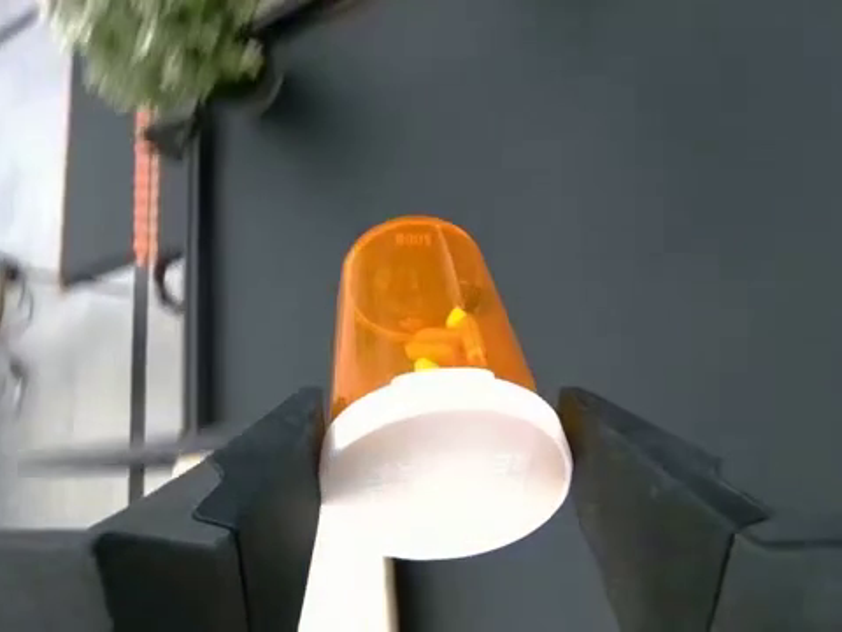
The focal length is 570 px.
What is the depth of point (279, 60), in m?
0.579
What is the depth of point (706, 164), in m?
0.370
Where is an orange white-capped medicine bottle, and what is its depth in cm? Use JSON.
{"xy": [446, 464], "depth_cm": 8.8}
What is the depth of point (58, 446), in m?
2.012
